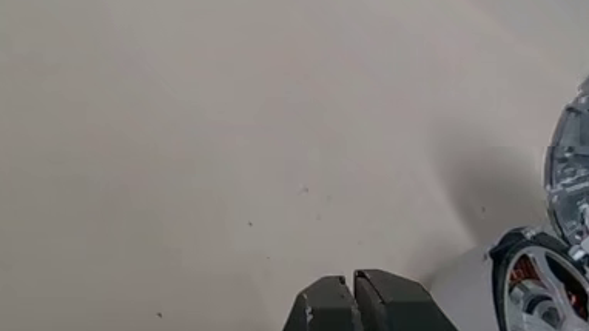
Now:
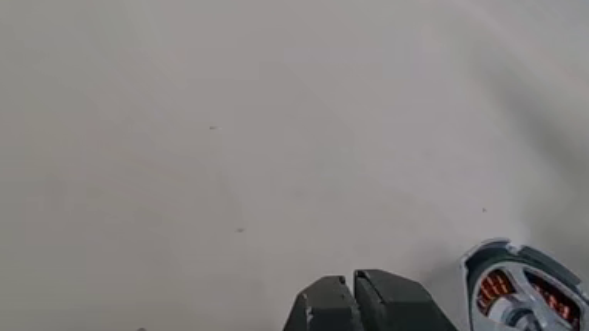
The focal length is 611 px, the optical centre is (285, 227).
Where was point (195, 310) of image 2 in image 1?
[198, 298]
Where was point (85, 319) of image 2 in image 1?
[90, 304]
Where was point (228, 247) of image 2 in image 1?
[233, 238]
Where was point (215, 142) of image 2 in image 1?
[221, 136]
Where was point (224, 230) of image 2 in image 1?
[229, 221]
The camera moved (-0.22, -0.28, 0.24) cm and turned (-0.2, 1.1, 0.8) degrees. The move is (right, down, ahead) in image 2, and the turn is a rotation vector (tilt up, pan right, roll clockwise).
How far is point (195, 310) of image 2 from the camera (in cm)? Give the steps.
Match in image 1: (198, 298)
Lens distortion: small
Corrected for the turn = (198, 298) rotated by (0.2, -1.1, -0.8) degrees = (187, 297)
Parallax in y = 297 − 310 = -13 px
Pixels from centre = 297 − 227 = 70 px
Depth = (focal length × move down − pixels from centre × move ahead) / parallax = (611 × (-0.28) − 70 × 0.24) / (-13) = (-171.08 − 16.8) / (-13) = -187.88 / (-13) = 14.5 cm
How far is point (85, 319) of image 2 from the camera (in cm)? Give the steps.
Match in image 1: (90, 304)
Lens distortion: small
Corrected for the turn = (90, 304) rotated by (0.2, -1.1, -0.8) degrees = (78, 305)
Parallax in y = 305 − 319 = -14 px
Pixels from centre = 305 − 227 = 78 px
Depth = (focal length × move down − pixels from centre × move ahead) / parallax = (611 × (-0.28) − 78 × 0.24) / (-14) = (-171.08 − 18.72) / (-14) = -189.8 / (-14) = 13.6 cm
